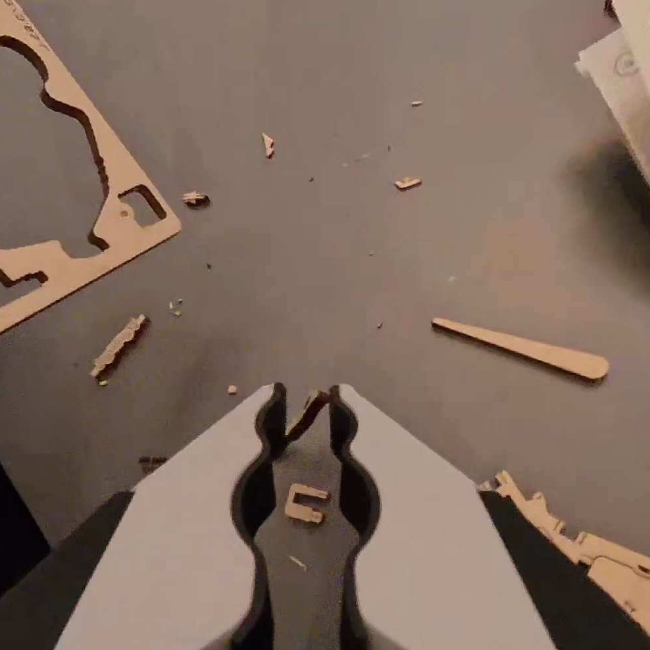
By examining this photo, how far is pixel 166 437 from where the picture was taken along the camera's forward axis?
7.73 inches

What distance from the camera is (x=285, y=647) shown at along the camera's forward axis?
0.494 ft

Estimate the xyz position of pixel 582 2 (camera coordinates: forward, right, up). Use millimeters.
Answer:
(211, 87, 104)

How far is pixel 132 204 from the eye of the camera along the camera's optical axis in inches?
9.81

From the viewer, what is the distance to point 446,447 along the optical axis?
16.2 centimetres

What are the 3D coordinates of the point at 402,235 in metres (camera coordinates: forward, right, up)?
(0.198, 0.027, 0.028)

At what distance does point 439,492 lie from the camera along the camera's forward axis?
0.298 ft

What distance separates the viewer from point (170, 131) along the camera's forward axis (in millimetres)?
259

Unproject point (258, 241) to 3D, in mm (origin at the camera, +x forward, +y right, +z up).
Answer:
(219, -26, 29)

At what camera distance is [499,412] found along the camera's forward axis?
0.530 feet

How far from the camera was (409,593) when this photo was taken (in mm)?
69

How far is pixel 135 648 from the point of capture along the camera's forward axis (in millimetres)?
59
